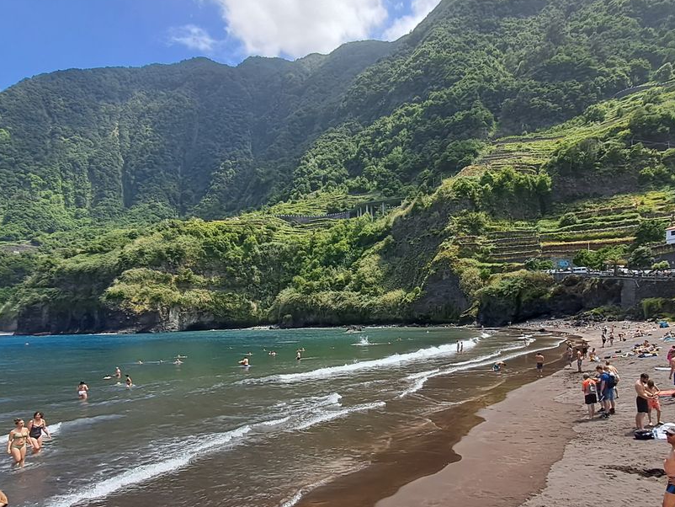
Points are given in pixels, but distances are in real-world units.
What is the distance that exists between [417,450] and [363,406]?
23.2 ft

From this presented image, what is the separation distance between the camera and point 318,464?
1292cm

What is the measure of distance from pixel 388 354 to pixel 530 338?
1750cm

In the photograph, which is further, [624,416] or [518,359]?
[518,359]

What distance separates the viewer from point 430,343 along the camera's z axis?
5002 cm

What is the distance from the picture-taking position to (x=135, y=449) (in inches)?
619

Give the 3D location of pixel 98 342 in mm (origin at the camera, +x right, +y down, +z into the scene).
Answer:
(-38362, 15065, 82342)

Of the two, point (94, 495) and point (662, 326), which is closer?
point (94, 495)

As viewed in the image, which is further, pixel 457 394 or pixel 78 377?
pixel 78 377

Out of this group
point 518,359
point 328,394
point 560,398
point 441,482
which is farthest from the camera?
point 518,359

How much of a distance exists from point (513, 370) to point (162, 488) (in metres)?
22.3

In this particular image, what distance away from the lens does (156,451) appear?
50.0 ft

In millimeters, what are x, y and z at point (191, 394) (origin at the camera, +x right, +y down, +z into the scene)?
(-7777, 7775, 26463)

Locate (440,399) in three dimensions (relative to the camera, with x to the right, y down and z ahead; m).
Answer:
(4.75, 6.71, 21.07)

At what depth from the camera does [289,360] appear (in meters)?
42.1

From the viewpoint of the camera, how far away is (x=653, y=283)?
169 feet

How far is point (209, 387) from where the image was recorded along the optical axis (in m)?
28.5

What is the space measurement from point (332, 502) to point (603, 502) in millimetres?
5485

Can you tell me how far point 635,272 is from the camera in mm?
53471

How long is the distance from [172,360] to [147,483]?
124ft

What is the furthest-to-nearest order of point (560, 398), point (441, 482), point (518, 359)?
point (518, 359)
point (560, 398)
point (441, 482)

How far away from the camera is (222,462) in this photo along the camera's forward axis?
13.6 metres

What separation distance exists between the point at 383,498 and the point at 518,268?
6730cm
